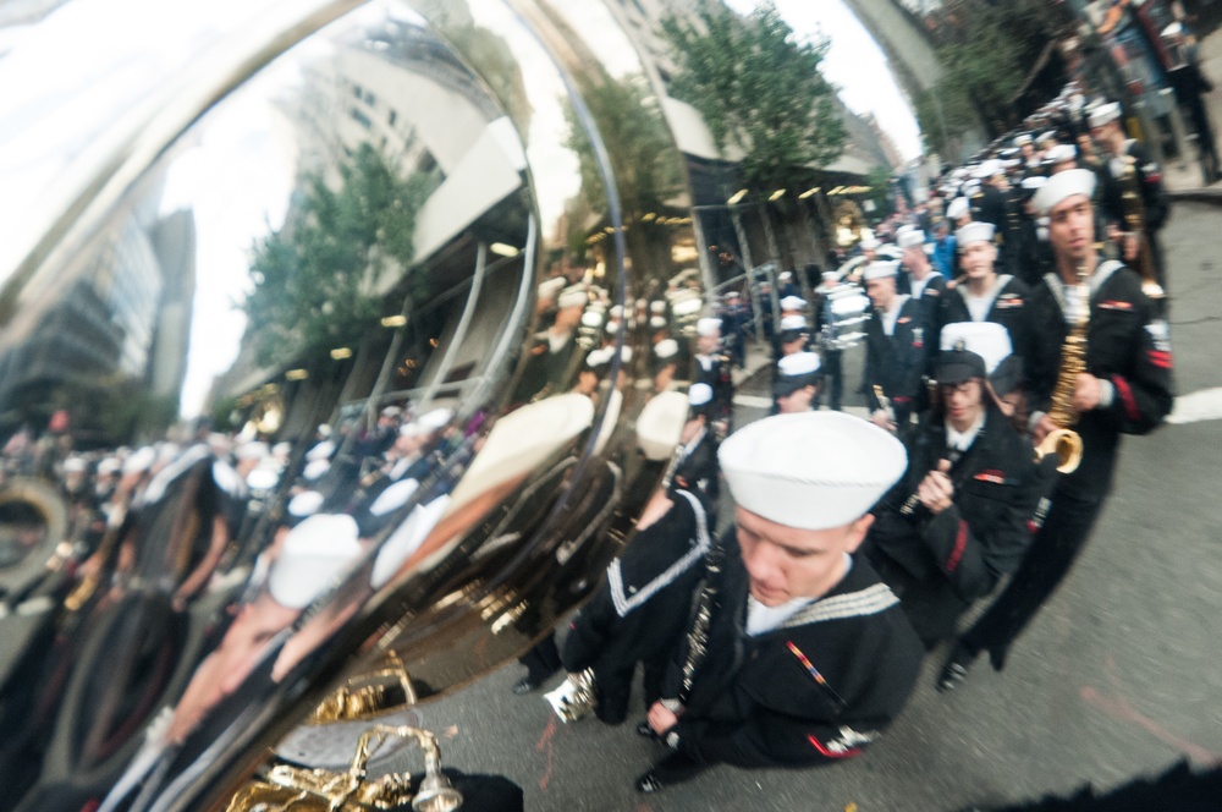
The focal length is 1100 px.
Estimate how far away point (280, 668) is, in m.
3.26
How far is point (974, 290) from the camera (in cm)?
350.0
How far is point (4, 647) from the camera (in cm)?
294.4
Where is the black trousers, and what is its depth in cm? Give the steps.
Position in the image: (1036, 572)
Endpoints: (979, 651), (1089, 499)
Span in the image = √((1089 - 979)² + (651 - 499)²) = 188 px
Actual span ≈ 63.7 cm
Depth = focal length × actual span / span in the image = 1100 × 63.7 / 188 = 372.7 cm
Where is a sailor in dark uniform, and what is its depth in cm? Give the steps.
Position in the image: (1094, 404)
Endpoints: (998, 668), (1094, 176)
Span in the image = √((1094 - 998)² + (668 - 176)²) = 501 px
Actual span ≈ 161.6 cm
Depth = focal length × actual span / span in the image = 1100 × 161.6 / 501 = 354.8 cm
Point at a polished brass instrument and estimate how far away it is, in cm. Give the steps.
Position in the image: (1067, 387)
Endpoints: (1057, 470), (1084, 267)
Span in the image = √((1084 - 1057)² + (470 - 267)²) = 205 px
Actual span ≈ 66.7 cm
Depth = focal length × actual span / span in the image = 1100 × 66.7 / 205 = 357.9 cm
